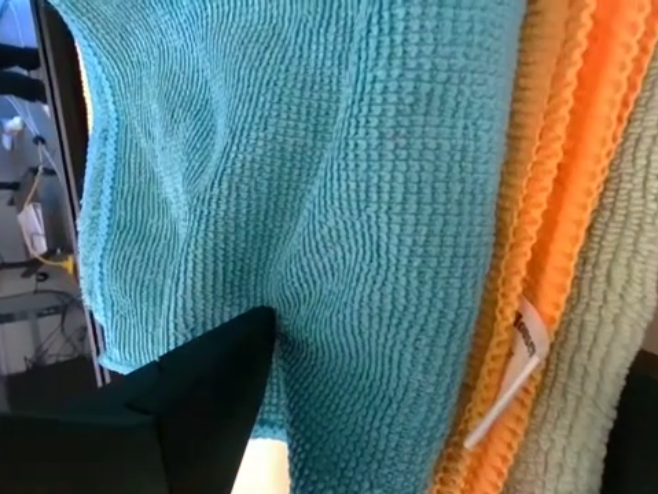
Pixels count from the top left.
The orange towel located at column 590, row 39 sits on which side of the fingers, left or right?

right

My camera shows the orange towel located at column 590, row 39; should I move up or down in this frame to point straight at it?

up

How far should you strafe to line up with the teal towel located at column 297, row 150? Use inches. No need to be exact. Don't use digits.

left by one inch

